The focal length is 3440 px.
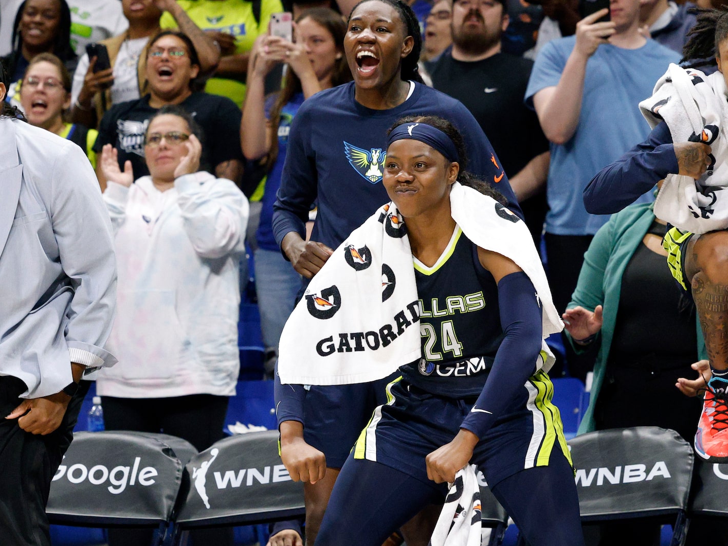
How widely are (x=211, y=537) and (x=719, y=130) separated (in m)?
4.26

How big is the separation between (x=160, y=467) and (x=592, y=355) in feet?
6.43

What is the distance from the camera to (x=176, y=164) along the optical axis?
622 inches

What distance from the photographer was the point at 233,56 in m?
19.2

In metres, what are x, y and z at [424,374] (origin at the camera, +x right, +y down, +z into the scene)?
(0.18, 0.30, 10.10)

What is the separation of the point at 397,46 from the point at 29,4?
8.66 m

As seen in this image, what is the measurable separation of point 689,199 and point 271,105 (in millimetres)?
7111

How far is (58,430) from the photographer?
1091 cm

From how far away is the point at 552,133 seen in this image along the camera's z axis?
15.7m

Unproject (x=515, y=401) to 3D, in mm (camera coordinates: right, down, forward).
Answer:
(431, 365, 9800)

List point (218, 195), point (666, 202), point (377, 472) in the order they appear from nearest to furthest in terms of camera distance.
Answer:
point (377, 472) → point (666, 202) → point (218, 195)

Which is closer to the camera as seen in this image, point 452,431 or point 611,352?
point 452,431

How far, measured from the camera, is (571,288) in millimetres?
15844

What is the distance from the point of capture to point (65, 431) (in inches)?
432

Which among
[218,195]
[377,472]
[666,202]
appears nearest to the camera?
[377,472]

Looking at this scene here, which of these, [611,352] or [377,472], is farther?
[611,352]

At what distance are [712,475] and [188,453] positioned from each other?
2.29m

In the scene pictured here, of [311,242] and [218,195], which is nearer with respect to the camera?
[311,242]

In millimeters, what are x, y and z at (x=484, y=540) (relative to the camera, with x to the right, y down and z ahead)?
(461, 1024, 13153)

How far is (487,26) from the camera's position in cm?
1654

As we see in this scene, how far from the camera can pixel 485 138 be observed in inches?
433

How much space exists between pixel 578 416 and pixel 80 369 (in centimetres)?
519

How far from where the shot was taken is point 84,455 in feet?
44.4
